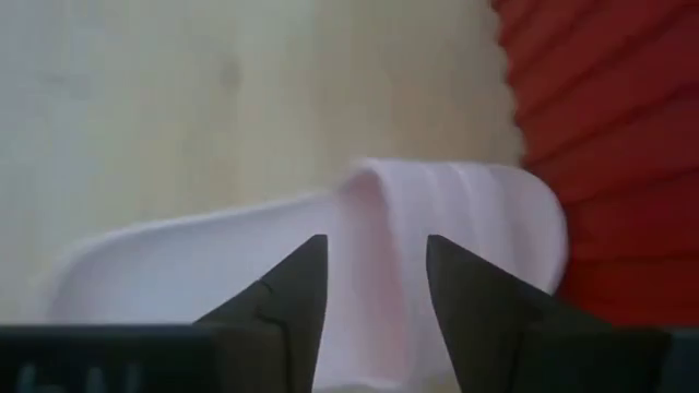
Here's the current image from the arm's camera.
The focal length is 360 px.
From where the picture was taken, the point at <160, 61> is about 19.7 cm away.
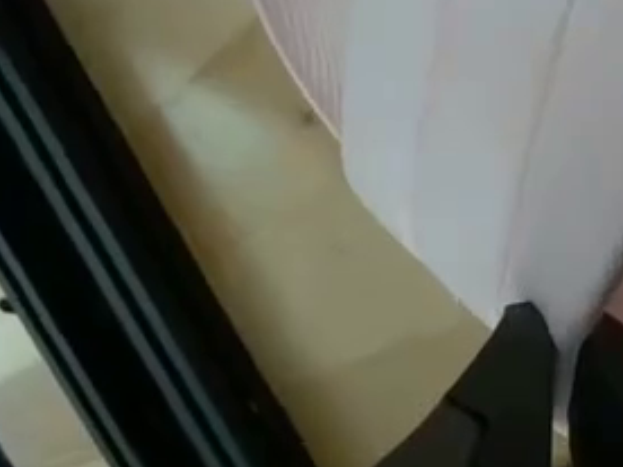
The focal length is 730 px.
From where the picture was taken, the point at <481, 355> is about 8.0 cm away.
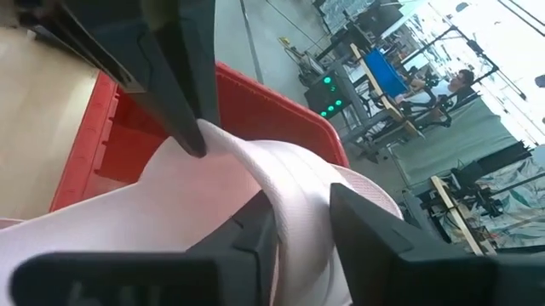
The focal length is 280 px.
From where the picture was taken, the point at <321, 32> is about 530.9 cm away.
